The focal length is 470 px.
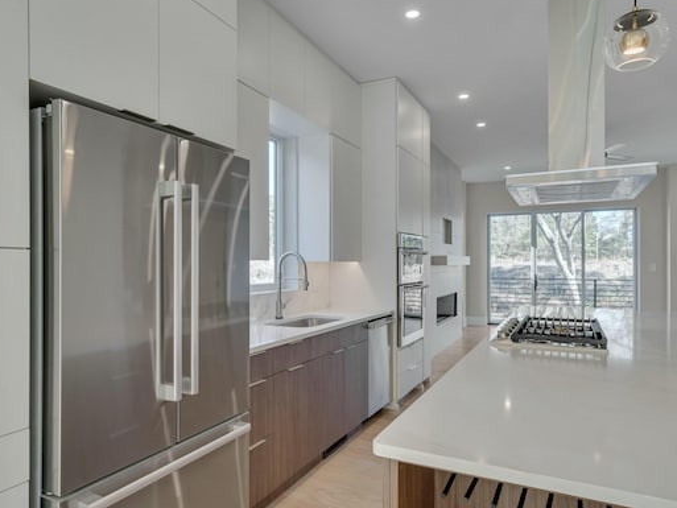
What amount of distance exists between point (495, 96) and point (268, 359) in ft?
11.6

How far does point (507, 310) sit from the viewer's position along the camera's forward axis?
30.9ft

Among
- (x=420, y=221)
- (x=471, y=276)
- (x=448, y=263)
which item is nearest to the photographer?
(x=420, y=221)

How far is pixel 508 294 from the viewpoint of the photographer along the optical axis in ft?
30.7

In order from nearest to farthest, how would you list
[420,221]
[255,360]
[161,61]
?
[161,61] < [255,360] < [420,221]

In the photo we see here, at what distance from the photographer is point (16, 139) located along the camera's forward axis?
1.15 meters

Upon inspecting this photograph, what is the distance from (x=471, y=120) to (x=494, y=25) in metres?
2.20

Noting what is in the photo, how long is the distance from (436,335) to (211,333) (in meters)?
4.92

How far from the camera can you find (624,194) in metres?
2.50

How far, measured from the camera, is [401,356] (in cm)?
413

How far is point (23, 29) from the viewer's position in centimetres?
116

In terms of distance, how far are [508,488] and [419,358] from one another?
3.33 m

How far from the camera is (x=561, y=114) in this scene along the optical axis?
2381 millimetres

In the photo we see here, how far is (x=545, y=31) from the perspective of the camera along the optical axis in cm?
329

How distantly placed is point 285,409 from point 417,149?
296 centimetres

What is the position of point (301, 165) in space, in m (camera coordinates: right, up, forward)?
(-0.29, 0.68, 3.66)

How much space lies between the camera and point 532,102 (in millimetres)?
4739

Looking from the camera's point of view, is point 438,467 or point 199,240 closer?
point 438,467

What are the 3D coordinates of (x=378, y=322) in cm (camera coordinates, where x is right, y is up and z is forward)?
(31, -54, 374)

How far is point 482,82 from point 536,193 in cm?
214

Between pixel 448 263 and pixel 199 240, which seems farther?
pixel 448 263

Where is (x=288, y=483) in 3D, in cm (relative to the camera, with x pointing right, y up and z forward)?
(-28, -129, 261)

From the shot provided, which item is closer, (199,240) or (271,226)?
(199,240)
